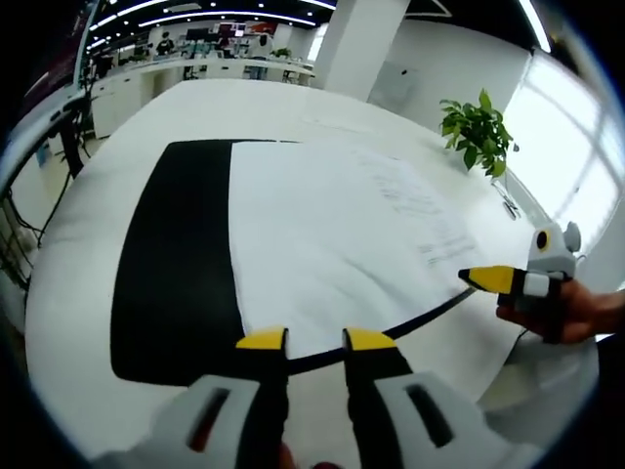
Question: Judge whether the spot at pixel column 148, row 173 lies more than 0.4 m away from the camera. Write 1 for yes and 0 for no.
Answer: 0

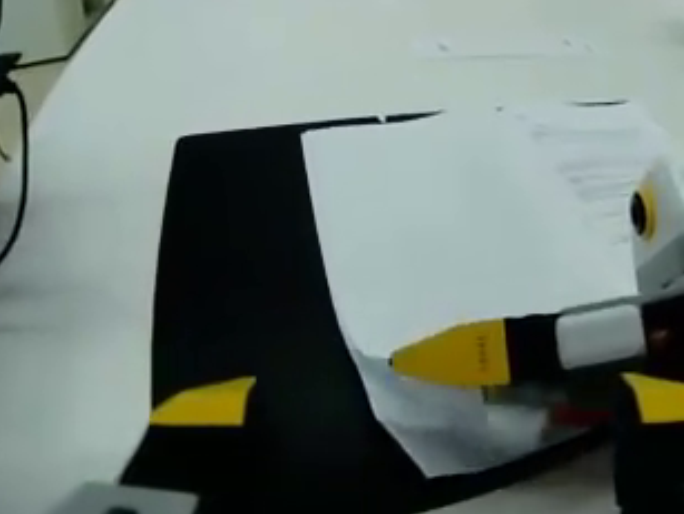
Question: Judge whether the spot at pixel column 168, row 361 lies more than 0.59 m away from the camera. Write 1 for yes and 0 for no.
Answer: 0

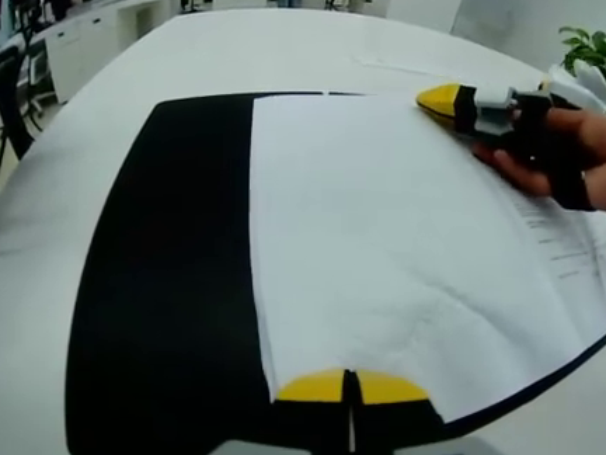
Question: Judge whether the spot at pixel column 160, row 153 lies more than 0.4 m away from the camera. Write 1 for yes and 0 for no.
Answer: 0

